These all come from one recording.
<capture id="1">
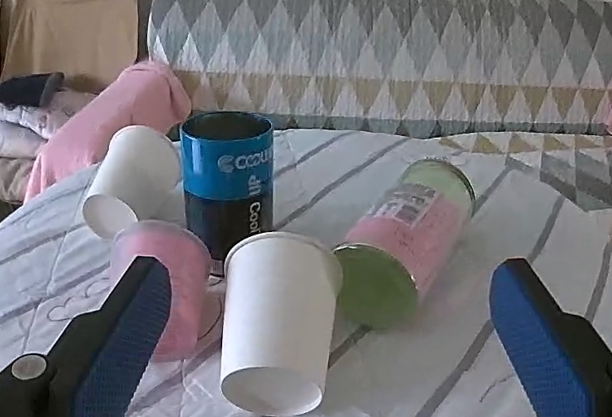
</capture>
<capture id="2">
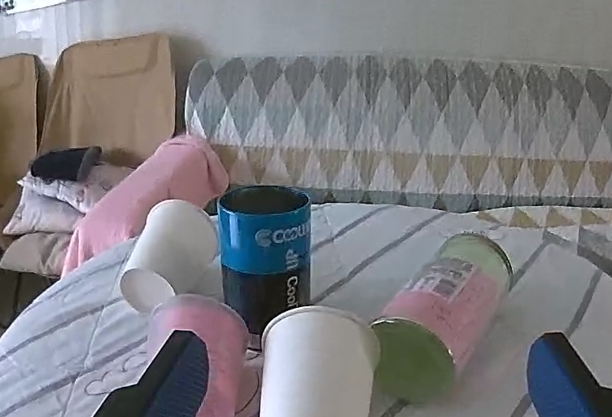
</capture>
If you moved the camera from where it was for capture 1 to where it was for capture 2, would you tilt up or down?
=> up
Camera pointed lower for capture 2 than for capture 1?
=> no
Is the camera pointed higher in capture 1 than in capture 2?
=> no
